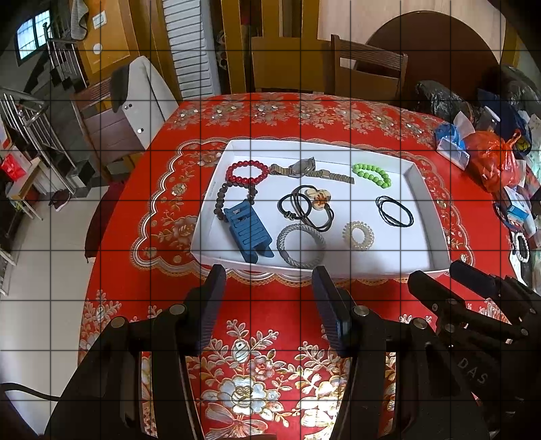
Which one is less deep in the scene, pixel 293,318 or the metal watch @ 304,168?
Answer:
pixel 293,318
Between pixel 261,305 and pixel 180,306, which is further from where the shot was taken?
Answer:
pixel 261,305
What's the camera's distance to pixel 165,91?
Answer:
0.643 meters
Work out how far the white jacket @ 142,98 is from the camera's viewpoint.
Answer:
0.586 meters
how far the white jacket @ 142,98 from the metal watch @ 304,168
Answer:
0.718 meters
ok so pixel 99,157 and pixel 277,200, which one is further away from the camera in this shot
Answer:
pixel 99,157
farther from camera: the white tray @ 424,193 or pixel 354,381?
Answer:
the white tray @ 424,193
